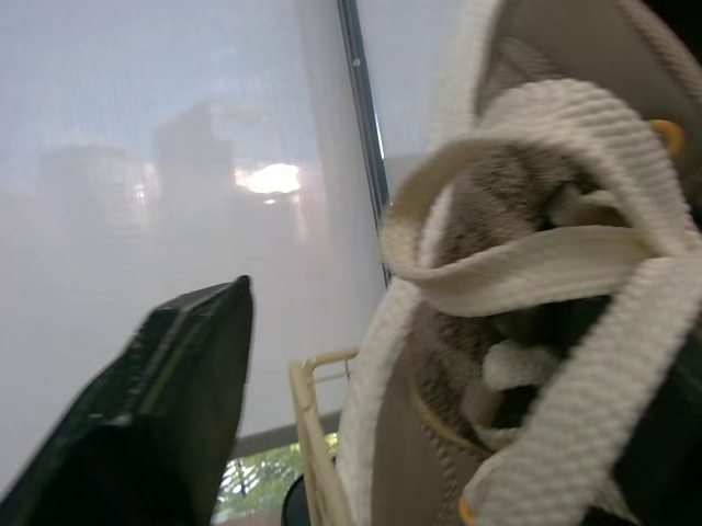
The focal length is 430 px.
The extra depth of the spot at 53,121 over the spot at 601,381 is 58.8cm.
